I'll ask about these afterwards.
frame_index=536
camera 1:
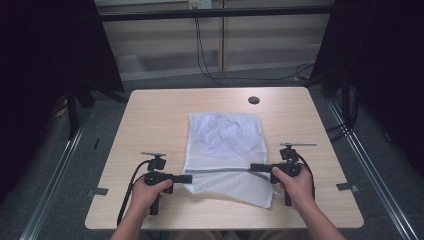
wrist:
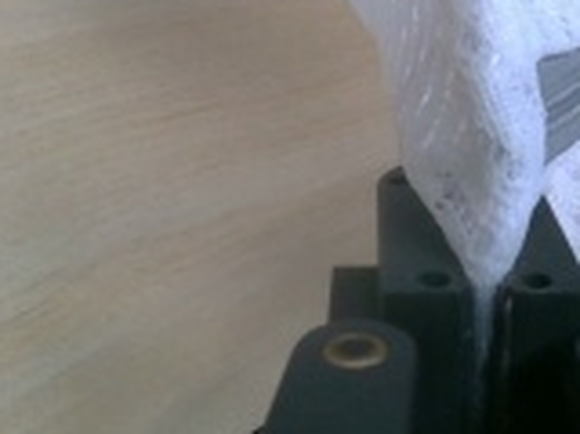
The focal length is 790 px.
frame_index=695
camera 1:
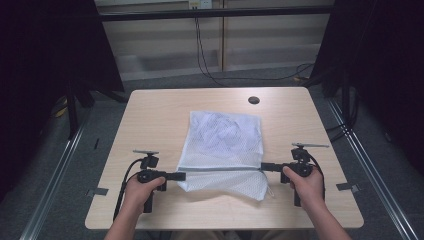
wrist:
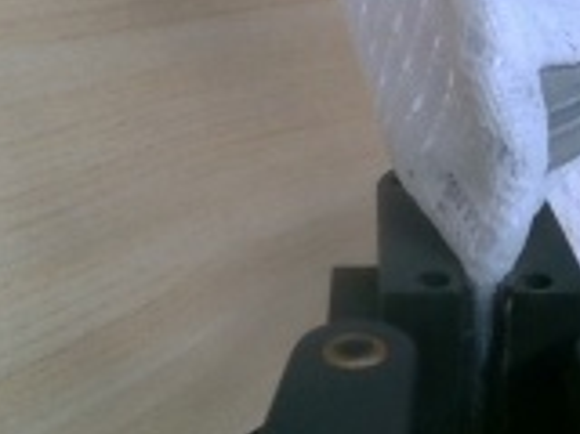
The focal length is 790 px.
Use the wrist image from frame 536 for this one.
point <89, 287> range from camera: 121 mm.
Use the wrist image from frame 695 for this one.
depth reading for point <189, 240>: 138 mm.
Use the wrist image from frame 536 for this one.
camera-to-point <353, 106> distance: 166 mm.
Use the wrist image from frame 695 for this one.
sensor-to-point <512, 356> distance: 78 mm.
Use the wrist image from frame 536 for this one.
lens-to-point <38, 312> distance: 115 mm.
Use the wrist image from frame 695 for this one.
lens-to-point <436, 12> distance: 99 mm.
